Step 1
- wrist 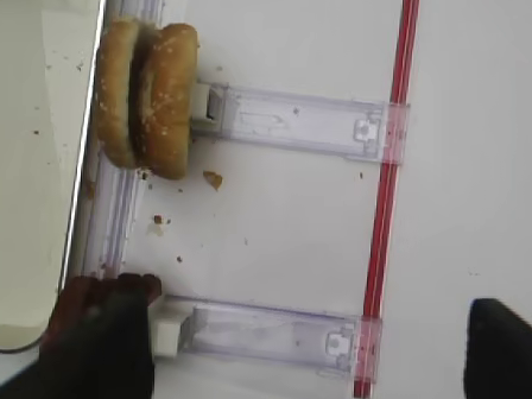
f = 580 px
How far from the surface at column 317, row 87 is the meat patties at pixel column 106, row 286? 0.173 m
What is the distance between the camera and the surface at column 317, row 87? 0.364 m
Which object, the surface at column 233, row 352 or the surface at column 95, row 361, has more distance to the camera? The surface at column 233, row 352
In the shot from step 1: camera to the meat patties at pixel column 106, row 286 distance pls 0.329 m
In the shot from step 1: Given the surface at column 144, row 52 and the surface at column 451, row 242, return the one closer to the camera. The surface at column 144, row 52
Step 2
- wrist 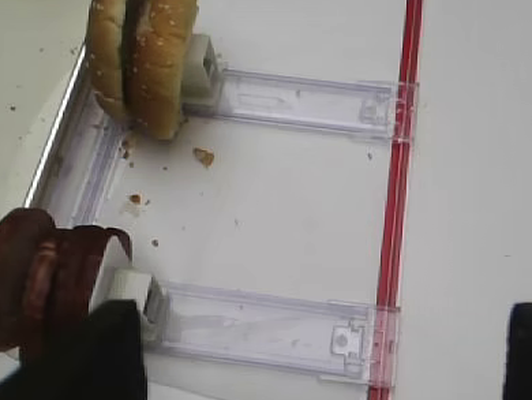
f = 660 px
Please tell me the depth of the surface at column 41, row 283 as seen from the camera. 0.287 m
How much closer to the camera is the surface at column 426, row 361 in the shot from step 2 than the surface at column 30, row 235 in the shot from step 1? 0.055 m
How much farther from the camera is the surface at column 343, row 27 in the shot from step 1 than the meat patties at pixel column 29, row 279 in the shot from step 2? 0.077 m
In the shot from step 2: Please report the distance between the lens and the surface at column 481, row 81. 0.387 m
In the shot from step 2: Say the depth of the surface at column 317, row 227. 0.355 m
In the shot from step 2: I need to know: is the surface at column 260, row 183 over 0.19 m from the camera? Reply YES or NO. YES
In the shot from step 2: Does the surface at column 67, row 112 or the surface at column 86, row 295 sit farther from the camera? The surface at column 67, row 112
